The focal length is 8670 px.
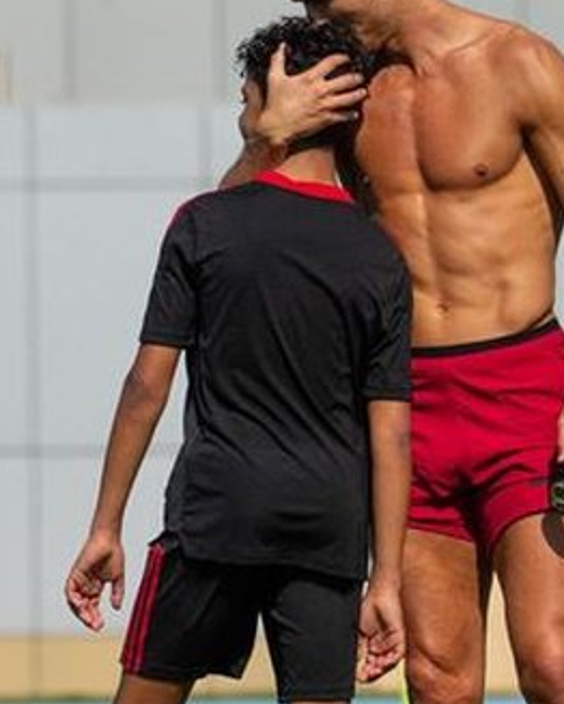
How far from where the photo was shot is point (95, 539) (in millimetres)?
17831

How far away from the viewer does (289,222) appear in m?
17.9

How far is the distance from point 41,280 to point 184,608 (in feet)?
200

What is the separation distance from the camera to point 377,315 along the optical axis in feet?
58.5

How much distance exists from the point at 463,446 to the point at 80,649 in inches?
2389

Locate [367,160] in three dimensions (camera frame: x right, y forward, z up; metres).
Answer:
(0.18, 18.62, 0.41)

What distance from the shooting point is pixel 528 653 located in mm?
18285

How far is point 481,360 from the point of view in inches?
724

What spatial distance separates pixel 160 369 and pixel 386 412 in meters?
0.47

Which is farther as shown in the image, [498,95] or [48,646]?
[48,646]

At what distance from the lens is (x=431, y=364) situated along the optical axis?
60.5 feet

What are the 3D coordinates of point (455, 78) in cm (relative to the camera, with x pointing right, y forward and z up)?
(37, 1849, 58)

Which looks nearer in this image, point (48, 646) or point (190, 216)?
point (190, 216)

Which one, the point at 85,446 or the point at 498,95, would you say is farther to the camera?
the point at 85,446

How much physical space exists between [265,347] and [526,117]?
0.94m

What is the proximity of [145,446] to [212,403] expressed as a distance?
0.22 m

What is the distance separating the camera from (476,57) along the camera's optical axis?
1849cm

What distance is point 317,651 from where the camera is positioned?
17.9 m

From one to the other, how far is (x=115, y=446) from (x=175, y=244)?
444 millimetres

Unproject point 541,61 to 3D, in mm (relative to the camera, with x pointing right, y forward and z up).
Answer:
(550, 18380, 616)

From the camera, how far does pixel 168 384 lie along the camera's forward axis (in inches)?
717
